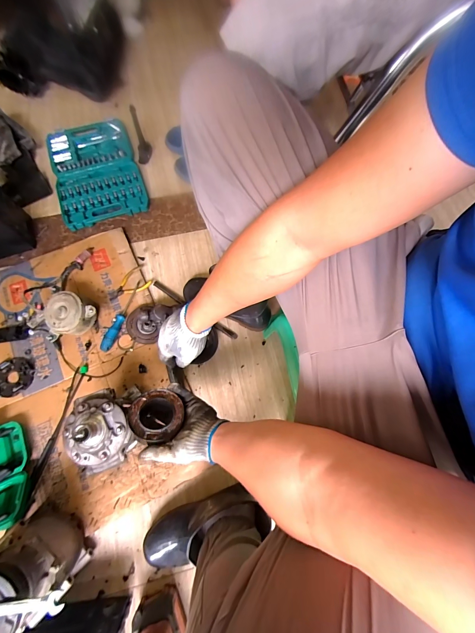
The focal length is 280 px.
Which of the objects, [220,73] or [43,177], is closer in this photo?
[220,73]

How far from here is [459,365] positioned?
8.72 inches

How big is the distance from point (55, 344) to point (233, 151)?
63.0 cm

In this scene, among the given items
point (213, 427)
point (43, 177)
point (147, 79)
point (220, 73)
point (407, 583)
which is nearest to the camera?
point (407, 583)

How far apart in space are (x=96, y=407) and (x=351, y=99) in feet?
2.613

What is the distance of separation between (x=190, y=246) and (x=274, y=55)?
1.568 feet

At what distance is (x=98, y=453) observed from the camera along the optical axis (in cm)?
49.6

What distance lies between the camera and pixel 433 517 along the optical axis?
0.169m

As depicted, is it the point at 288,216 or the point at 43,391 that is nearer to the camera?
the point at 288,216

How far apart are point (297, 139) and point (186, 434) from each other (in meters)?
0.453

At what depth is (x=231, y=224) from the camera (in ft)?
1.363

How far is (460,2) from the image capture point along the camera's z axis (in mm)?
431

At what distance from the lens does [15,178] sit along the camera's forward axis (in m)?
0.836

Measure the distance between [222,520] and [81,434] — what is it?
0.281 m

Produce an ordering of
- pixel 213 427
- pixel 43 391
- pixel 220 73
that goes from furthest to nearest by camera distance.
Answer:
pixel 43 391, pixel 213 427, pixel 220 73

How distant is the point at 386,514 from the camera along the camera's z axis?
0.185 meters

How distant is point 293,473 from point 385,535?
0.320 ft

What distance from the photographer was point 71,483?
24.14 inches

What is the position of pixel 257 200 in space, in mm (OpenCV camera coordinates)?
(27, -152, 369)

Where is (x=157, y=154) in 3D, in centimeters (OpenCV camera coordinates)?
(-26.4, -53.2, 92.1)

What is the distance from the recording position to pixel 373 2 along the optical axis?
1.342ft

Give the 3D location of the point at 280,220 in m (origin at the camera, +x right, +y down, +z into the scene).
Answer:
(0.045, -0.101, 0.296)

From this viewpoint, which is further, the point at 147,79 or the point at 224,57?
the point at 147,79
